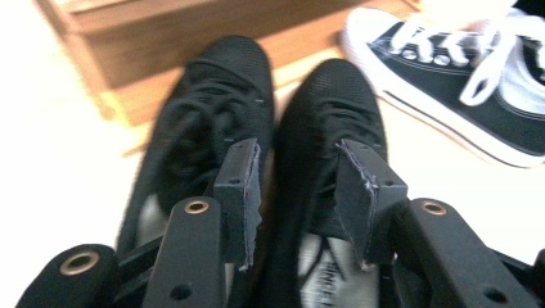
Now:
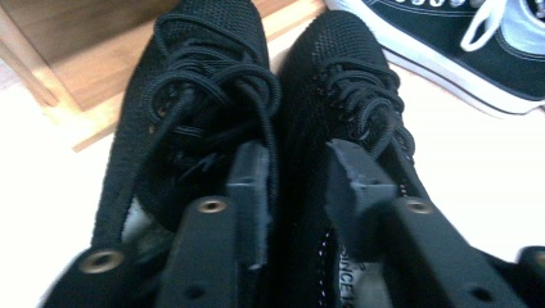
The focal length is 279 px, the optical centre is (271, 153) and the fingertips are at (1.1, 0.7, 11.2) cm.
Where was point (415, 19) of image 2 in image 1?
[422, 75]
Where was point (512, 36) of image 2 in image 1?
[511, 95]
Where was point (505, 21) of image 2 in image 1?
[504, 81]
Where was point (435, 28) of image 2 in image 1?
[440, 84]
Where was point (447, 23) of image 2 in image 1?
[451, 80]
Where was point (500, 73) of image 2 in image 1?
[501, 128]
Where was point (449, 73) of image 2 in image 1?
[453, 124]
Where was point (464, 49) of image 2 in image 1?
[464, 103]
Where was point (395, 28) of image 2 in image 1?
[404, 81]
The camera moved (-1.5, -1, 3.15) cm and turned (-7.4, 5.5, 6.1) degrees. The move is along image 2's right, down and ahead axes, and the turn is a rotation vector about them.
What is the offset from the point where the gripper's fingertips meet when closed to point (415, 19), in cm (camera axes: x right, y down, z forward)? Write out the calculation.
In image 1: (422, 75)
Lens distortion: small
With the camera's turn undone = (422, 75) rotated by (7.4, -5.5, -6.1) degrees = (384, 24)
Disparity in x = 384 - 415 = -31 px
Pixels from centre = 384 - 271 = 113 px
Depth = (focal length × move right - pixels from centre × move ahead) / disparity = (279 × (-1.5) - 113 × 3.15) / (-31) = (-418.5 - 355.95) / (-31) = -774.45 / (-31) = 25.0 cm
Right of the camera ≈ 13.1 cm
Down from the camera ≈ -12.1 cm
Offset = (right, down, depth) - fingertips = (13.1, -12.1, 25.0) - (1.1, 0.7, 11.2) = (12.0, -12.8, 13.8) cm
Between the fingers? no
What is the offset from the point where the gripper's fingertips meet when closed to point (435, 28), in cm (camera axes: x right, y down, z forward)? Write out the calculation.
In image 1: (440, 84)
Lens distortion: small
With the camera's turn undone = (440, 84) rotated by (7.4, -5.5, -6.1) degrees = (402, 33)
Disparity in x = 402 - 435 = -33 px
Pixels from centre = 402 - 271 = 131 px
Depth = (focal length × move right - pixels from centre × move ahead) / disparity = (279 × (-1.5) - 131 × 3.15) / (-33) = (-418.5 - 412.65) / (-33) = -831.15 / (-33) = 25.2 cm
Right of the camera ≈ 15.0 cm
Down from the camera ≈ -11.4 cm
Offset = (right, down, depth) - fingertips = (15.0, -11.4, 25.2) - (1.1, 0.7, 11.2) = (13.9, -12.1, 14.0) cm
Between the fingers? no
